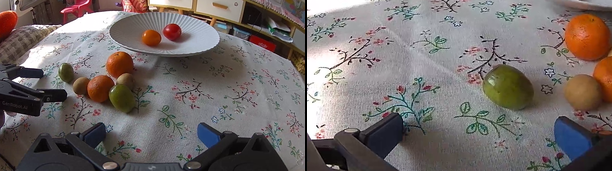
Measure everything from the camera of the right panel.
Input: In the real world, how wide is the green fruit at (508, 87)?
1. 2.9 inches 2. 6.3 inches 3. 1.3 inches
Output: 3
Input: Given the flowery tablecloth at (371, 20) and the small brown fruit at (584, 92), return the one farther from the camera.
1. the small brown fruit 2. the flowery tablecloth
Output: 2
